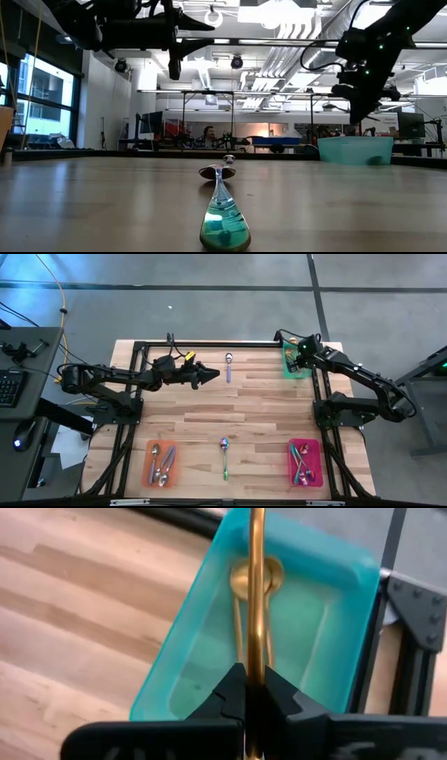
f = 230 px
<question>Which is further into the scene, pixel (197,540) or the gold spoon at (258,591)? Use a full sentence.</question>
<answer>Measured from the camera, the farther of pixel (197,540) and the gold spoon at (258,591) is pixel (197,540).</answer>
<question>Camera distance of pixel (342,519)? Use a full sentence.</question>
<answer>In this image, the depth of pixel (342,519) is roughly 253 millimetres.</answer>
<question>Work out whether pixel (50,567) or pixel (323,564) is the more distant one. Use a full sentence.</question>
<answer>Comparing how far pixel (50,567) and pixel (323,564) are from the camera, the farther is pixel (50,567).</answer>
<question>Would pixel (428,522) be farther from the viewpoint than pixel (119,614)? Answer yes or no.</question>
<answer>Yes</answer>
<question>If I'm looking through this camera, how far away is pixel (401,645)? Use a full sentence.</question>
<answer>The camera's distance to pixel (401,645) comes out to 226 millimetres.</answer>
